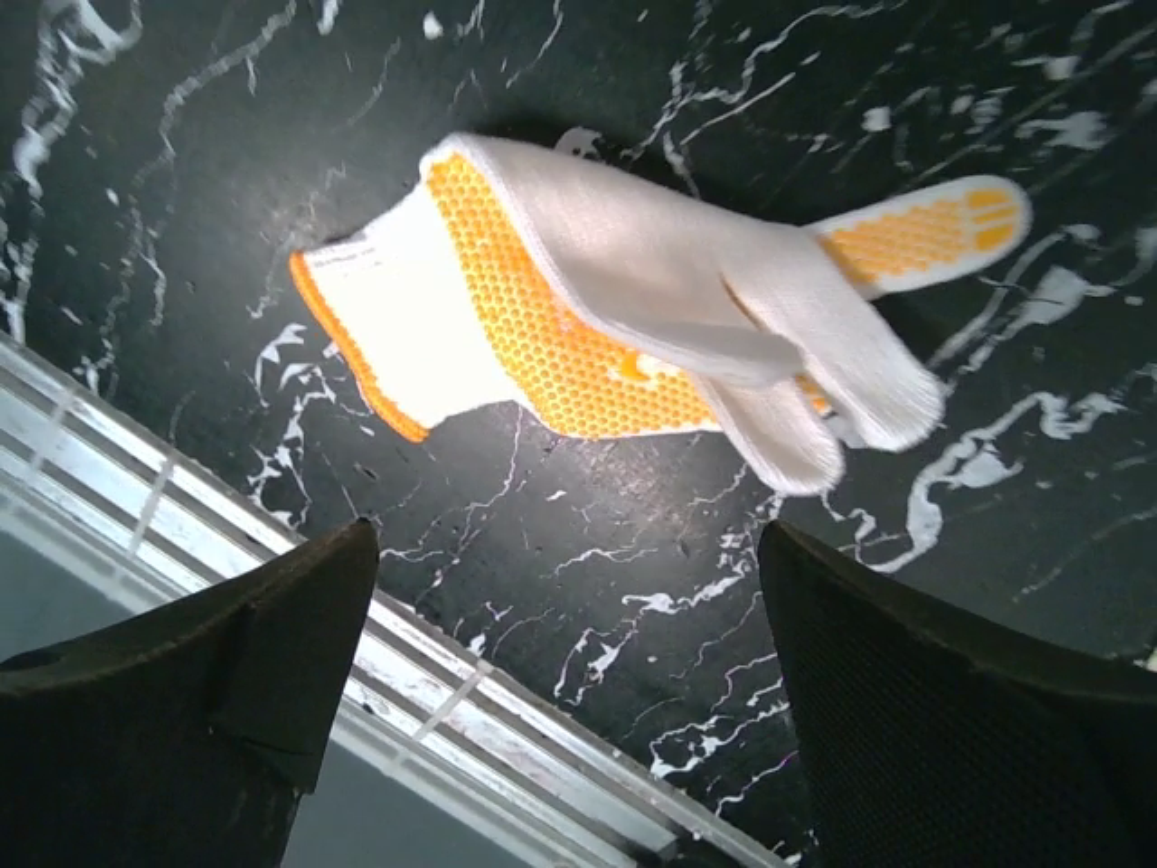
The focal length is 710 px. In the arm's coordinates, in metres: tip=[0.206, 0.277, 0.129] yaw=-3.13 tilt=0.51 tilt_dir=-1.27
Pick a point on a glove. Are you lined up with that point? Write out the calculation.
Glove: at (604, 270)
Going straight down, the gripper lands at: (619, 395)
Gap right in the image ≈ -0.002 m
Gap up in the image ≈ 0.044 m
Image right, in the arm's axes = (cos(yaw), sin(yaw)) = (cos(-3.13), sin(-3.13)) = (-1.000, -0.012)
Image up, in the arm's axes = (-sin(yaw), cos(yaw)) = (0.012, -1.000)
Move = gap right · image right + gap up · image up = -0.002 · (-1.000, -0.012) + 0.044 · (0.012, -1.000) = (0.003, -0.044) m
Goal = tip + move = (0.206, 0.277) + (0.003, -0.044) = (0.209, 0.233) m
Distance to move = √(0.003² + (-0.044)²) = 0.044 m
Lined up (within 0.02 m)? 0.044 ≥ 0.02, so no
